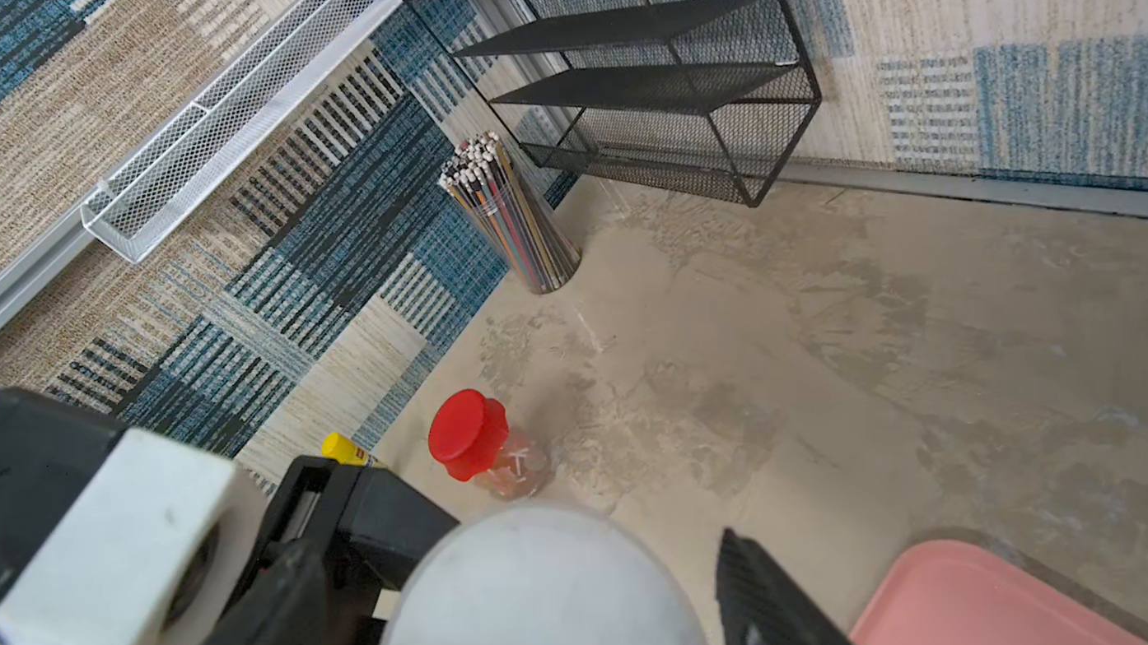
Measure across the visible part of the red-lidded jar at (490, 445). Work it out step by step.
Real size ≈ 6.2 cm
Edge pixels: (456, 479), (510, 427)
Size in the image = sqrt((510 - 456)^2 + (479 - 427)^2) = 75 px
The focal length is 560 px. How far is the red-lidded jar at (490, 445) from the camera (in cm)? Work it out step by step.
Depth = focal length * real size / size in the image = 560 * 6.2 / 75 = 46.3 cm
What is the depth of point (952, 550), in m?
0.328
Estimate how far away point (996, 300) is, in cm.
40.3
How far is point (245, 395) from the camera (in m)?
0.686
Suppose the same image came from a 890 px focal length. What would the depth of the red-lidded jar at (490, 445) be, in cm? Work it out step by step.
Depth = focal length * real size / size in the image = 890 * 6.2 / 75 = 73.6 cm
